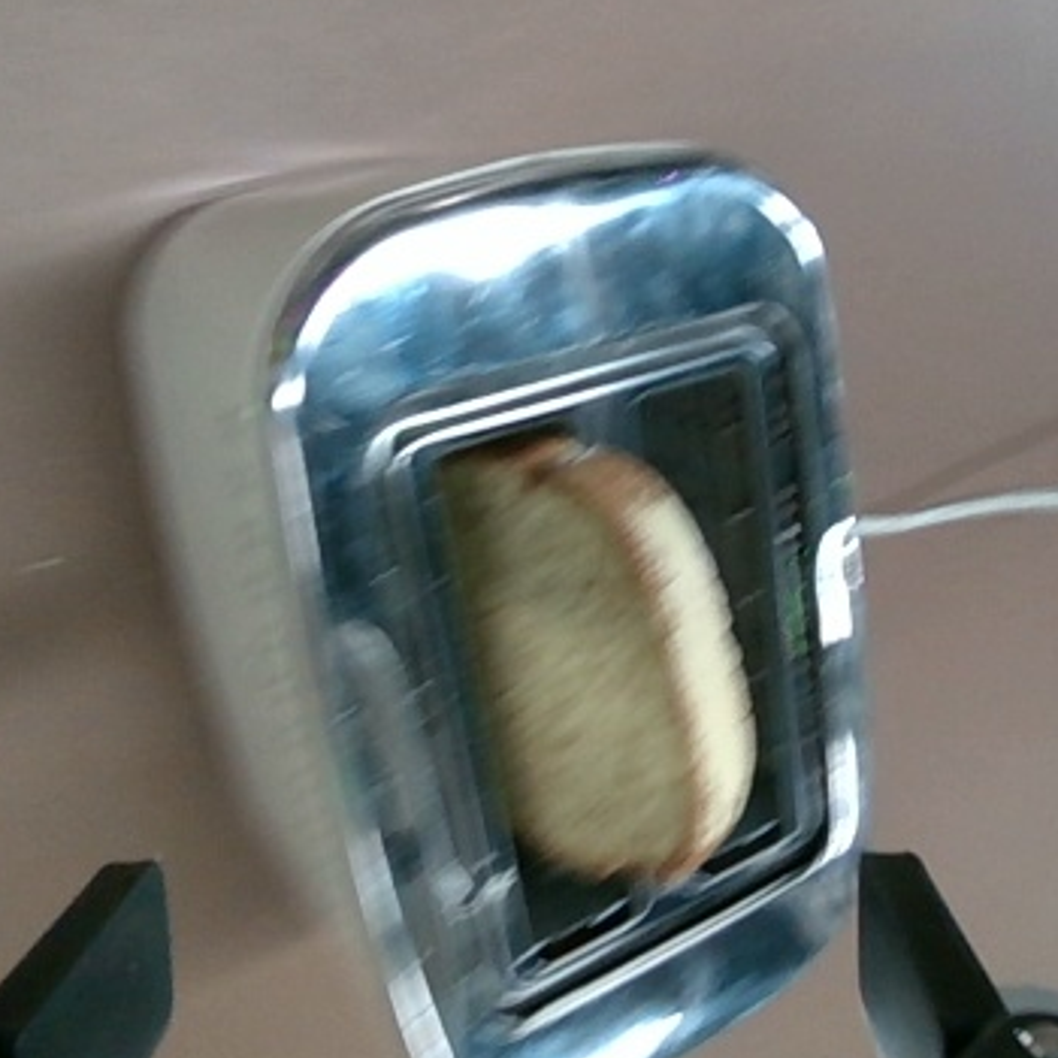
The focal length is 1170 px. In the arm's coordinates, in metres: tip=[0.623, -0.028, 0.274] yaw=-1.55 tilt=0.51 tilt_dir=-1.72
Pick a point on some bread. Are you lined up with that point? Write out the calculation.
Bread: pixel (603, 660)
Going straight down, the gripper lands at: (312, 651)
Offset right in the picture ≈ 0.058 m
Offset up in the picture ≈ -0.005 m
Picture right, in the arm's axes = (cos(yaw), sin(yaw)) = (cos(-1.55), sin(-1.55)) = (0.021, -1.000)
Picture up, in the arm's axes = (-sin(yaw), cos(yaw)) = (1.000, 0.021)
Move = offset right · picture right + offset up · picture up = 0.058 · (0.021, -1.000) + (-0.005) · (1.000, 0.021) = (-0.004, -0.058) m
Goal = tip + move = (0.623, -0.028) + (-0.004, -0.058) = (0.619, -0.086) m
Length of the move = √((-0.004)² + (-0.058)²) = 0.058 m
Lined up (within 0.02 m)? 0.058 ≥ 0.02, so no
